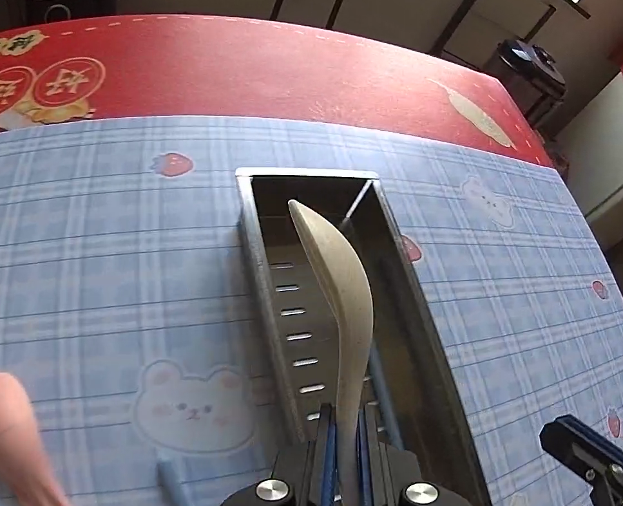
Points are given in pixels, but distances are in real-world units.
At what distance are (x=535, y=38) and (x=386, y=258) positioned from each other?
1556 mm

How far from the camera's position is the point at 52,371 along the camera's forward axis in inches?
6.86

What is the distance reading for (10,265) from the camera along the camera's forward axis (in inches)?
7.68

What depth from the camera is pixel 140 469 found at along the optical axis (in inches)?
6.43

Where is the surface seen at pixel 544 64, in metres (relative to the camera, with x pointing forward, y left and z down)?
(1.000, -0.707, -0.635)

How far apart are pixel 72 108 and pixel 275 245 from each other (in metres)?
0.217

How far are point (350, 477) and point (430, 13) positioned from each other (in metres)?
1.437

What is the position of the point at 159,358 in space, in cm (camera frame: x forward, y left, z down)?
(19.8, 8.3, 5.5)

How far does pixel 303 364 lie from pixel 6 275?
194 millimetres

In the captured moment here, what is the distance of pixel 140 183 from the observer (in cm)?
25.4

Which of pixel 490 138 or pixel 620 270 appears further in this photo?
pixel 620 270

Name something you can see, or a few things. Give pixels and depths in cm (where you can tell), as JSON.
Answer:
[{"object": "red mat", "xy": [220, 65], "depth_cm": 35.3}, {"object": "blue chopstick", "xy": [174, 479], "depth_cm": 16.6}, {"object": "white spoon", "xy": [342, 297], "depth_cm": 11.4}, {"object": "pink spoon", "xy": [10, 425]}, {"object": "long metal utensil tray", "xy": [412, 297], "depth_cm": 22.4}]

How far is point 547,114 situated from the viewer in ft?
3.568

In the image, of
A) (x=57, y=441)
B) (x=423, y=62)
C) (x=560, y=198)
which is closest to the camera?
(x=57, y=441)

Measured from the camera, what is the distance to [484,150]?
1.378ft

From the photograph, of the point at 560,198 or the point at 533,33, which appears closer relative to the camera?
the point at 560,198

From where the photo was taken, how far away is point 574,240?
394 mm

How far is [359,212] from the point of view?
0.276 m
